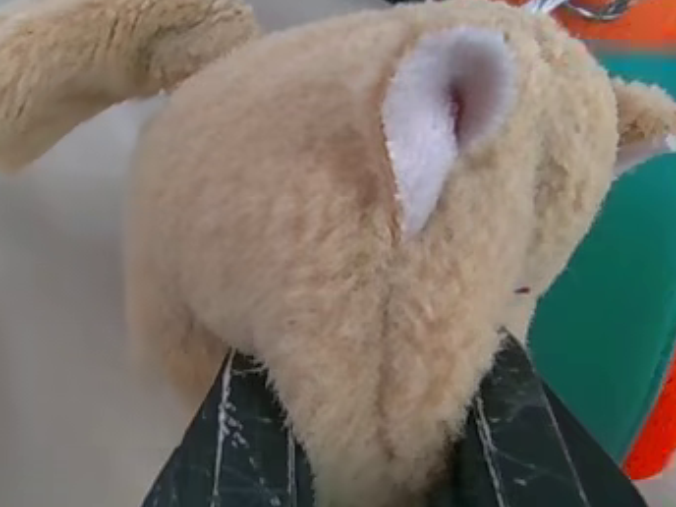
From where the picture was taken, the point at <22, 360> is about 17 cm away.
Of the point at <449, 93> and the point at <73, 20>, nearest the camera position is the point at <449, 93>.
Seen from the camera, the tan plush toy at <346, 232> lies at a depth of 7 cm.
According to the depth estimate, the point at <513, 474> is 6 cm from the camera.
